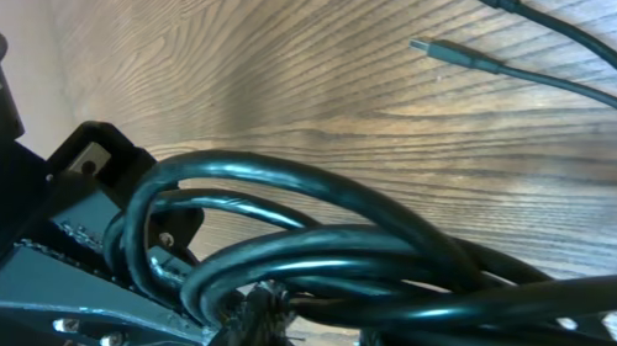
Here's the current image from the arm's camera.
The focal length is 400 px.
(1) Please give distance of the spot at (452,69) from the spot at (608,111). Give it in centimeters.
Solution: 7.5
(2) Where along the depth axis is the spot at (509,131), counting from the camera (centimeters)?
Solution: 19.4
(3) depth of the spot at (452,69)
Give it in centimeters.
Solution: 20.9
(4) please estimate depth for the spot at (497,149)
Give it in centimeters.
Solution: 20.0
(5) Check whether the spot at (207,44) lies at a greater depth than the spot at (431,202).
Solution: yes
